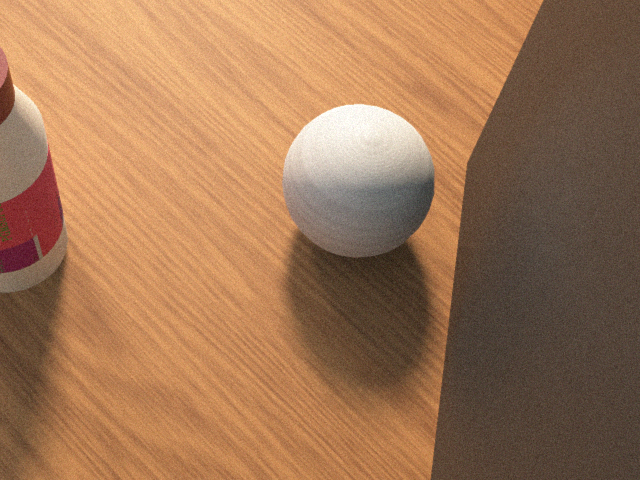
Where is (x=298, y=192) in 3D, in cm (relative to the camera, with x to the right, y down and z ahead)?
(-0.8, -1.7, 32.0)

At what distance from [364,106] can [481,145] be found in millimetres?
58

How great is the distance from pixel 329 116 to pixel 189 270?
79 millimetres

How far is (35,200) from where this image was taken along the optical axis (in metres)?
0.292

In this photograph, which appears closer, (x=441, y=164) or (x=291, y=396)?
(x=291, y=396)

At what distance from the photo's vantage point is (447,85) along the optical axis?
40.4 cm

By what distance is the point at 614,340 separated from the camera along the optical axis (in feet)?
0.559

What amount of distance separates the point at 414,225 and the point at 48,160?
12.8 centimetres

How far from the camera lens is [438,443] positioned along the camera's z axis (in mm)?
313

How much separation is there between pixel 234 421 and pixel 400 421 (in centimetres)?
5.9

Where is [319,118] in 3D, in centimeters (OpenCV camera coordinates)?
(0.0, -4.4, 32.7)

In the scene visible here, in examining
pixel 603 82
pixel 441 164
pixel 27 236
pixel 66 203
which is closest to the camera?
pixel 603 82

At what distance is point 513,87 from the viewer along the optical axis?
12.61 inches

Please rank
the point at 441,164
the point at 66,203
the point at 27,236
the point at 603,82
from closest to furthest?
the point at 603,82, the point at 27,236, the point at 66,203, the point at 441,164

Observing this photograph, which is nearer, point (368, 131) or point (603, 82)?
point (603, 82)

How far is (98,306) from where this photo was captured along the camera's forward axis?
0.329 metres

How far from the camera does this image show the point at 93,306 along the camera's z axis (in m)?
0.329

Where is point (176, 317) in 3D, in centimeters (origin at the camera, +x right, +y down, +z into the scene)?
(-5.3, 2.8, 33.1)

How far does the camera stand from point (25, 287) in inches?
12.90

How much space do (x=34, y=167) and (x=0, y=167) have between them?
0.52 inches

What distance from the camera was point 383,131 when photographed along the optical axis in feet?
1.033

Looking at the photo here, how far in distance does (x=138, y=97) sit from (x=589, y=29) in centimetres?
20.4
